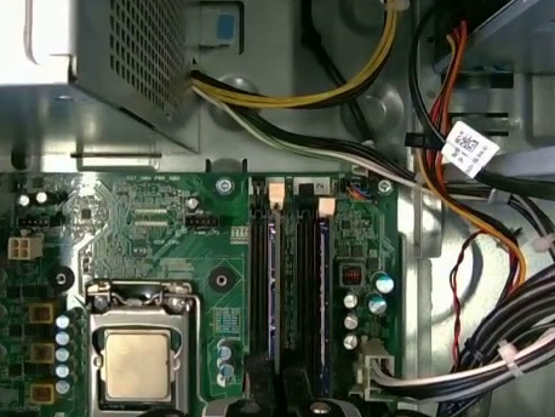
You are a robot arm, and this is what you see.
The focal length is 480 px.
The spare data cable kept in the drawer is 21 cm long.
Q1. Need depth of the processor socket at (135, 364) from the camera. (Unit: inches)
A1. Looks like 8.4 in.

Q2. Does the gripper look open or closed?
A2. It looks nearly closed.

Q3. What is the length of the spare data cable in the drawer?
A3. 21 cm

Q4. I want to know how far the surface at (161, 57) is from the camera. (Unit: inches)
A4. 5.8 in or so.

Q5. depth from camera for the surface at (287, 40)
(Unit: inches)
A5. Looks like 9.0 in.

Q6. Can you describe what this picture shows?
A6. It shows the inside of a desktop computer case, with a green motherboard, a square metal-topped processor, memory sticks and bundles of coloured cables, and dark gripper fingers at the bottom edge.

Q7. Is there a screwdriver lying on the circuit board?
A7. No, there isn't.

